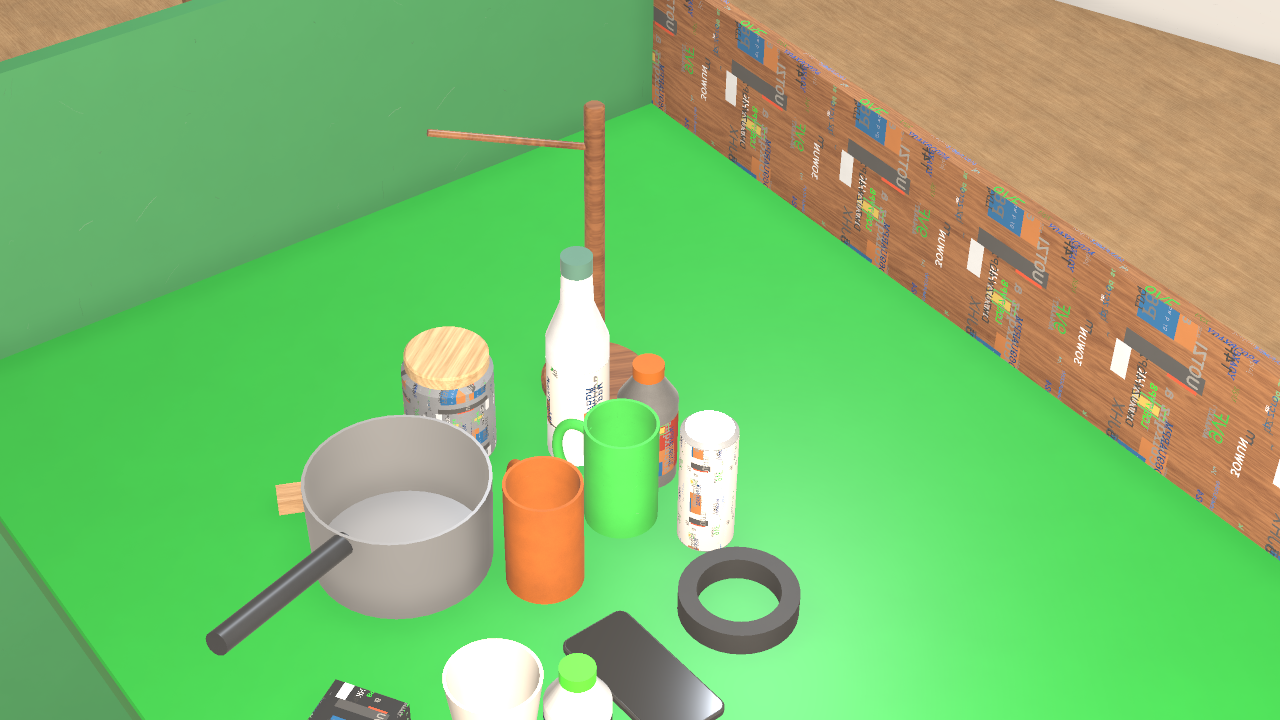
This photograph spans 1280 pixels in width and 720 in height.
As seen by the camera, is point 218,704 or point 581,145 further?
point 581,145

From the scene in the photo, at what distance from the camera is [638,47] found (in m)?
2.380

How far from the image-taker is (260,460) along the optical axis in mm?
1942

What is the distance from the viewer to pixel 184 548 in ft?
6.066

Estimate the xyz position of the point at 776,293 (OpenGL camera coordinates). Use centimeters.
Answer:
(14.7, 7.1, -215.5)

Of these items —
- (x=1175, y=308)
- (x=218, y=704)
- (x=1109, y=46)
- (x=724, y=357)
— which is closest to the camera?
(x=218, y=704)

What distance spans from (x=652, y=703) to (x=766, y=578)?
178 millimetres

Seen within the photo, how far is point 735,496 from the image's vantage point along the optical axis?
1831mm

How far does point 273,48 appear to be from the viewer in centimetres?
205.8

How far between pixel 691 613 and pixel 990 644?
10.45 inches

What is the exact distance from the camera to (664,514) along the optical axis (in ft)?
6.205

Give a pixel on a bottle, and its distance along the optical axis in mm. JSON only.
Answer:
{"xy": [575, 352], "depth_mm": 1852}

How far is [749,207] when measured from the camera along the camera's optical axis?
227.8 centimetres

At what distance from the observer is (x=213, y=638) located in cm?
160.4

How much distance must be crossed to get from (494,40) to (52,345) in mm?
583

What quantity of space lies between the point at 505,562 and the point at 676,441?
21.2 cm

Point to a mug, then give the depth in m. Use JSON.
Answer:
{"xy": [543, 534], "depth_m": 1.744}

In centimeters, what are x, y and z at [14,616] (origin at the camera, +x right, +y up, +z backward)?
(-70.1, -28.8, -225.2)

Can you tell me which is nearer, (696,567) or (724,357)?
(696,567)
